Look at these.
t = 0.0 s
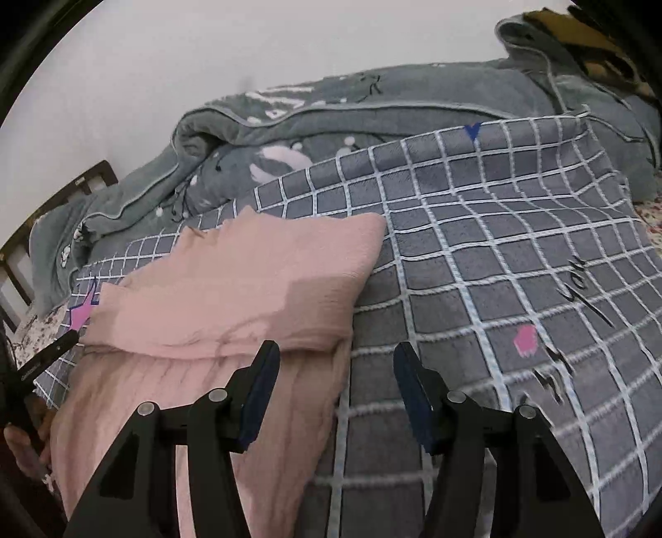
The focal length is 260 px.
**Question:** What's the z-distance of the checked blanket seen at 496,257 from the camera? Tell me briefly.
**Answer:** Depth: 173 mm.

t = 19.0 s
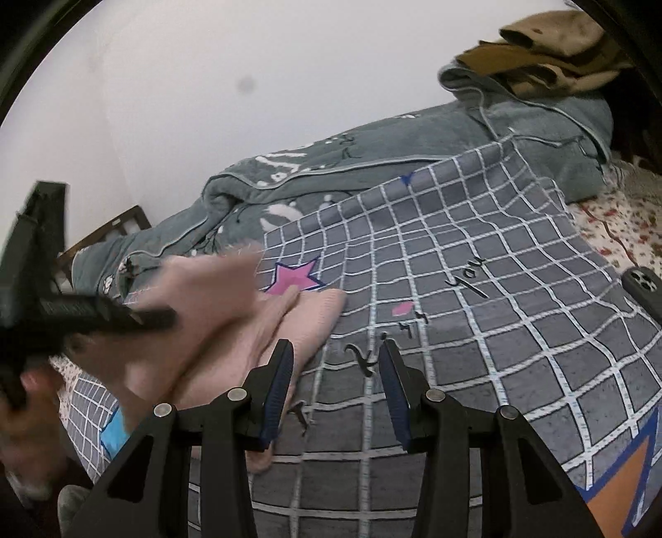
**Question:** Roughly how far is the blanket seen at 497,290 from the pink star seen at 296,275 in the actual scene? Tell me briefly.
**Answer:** Around 284 mm.

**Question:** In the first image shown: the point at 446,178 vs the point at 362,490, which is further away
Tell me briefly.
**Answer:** The point at 446,178 is more distant.

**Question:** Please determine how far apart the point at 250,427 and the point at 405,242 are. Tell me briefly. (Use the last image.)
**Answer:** Around 313 mm, point to point.

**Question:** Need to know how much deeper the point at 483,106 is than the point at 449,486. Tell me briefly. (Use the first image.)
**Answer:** Depth difference is 191 mm.

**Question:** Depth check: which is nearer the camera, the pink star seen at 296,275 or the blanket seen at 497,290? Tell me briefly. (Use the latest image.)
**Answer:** Should be the blanket.

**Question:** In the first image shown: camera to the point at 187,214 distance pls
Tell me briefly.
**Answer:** Somewhere near 395 mm.

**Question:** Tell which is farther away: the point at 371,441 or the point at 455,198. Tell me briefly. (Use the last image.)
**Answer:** Probably the point at 455,198.

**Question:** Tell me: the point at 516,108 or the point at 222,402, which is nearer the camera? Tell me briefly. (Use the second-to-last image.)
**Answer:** It's the point at 222,402.

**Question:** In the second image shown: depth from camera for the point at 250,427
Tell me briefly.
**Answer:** The depth is 64 mm.

